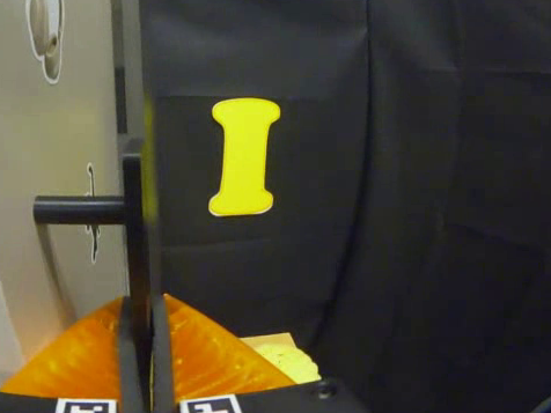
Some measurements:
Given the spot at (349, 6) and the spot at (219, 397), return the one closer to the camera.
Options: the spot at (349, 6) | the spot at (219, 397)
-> the spot at (219, 397)
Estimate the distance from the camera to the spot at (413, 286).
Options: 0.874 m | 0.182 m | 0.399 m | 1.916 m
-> 0.874 m
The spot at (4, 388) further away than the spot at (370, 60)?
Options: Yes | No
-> No
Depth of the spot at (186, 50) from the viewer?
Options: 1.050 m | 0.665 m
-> 0.665 m
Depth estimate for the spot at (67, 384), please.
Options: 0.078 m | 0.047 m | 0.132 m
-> 0.078 m
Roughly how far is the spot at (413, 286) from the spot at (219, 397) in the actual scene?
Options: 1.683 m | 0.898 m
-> 0.898 m
